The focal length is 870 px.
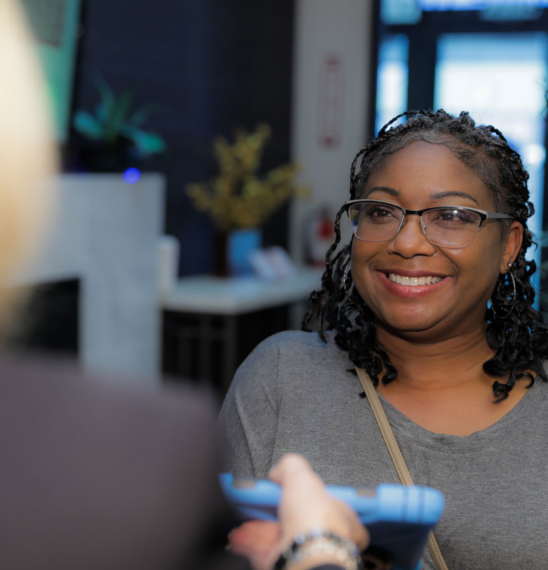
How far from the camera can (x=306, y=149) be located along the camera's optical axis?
617cm

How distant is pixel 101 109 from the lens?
3808 mm

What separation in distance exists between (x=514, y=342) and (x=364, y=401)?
30cm

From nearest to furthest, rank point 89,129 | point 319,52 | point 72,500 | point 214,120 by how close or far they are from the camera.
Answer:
point 72,500 < point 89,129 < point 214,120 < point 319,52

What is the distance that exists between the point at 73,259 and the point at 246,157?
162 cm

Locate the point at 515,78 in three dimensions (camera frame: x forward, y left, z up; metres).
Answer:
(5.67, -1.57, 1.34)

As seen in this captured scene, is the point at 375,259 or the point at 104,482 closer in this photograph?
the point at 104,482

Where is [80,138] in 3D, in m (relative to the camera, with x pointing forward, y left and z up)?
(3.69, 0.82, 0.62)

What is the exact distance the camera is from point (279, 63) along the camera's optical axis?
5.98m

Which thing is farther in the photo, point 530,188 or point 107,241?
point 107,241

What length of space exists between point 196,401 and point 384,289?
3.28ft

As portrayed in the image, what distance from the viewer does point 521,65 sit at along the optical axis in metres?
5.67

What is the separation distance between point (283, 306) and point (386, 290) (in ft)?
12.6

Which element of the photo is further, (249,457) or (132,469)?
(249,457)

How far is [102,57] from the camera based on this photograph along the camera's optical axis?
4079 mm

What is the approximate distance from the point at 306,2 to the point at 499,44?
54.0 inches

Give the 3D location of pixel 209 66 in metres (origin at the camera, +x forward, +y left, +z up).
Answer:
(5.09, 0.38, 1.28)

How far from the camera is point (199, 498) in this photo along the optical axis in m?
0.55

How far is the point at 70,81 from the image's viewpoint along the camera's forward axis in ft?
11.3

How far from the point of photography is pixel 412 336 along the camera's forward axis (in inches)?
60.2

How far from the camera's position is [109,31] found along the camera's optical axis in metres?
4.12

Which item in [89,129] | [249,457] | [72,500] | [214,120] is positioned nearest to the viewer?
[72,500]

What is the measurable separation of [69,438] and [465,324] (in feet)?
3.64
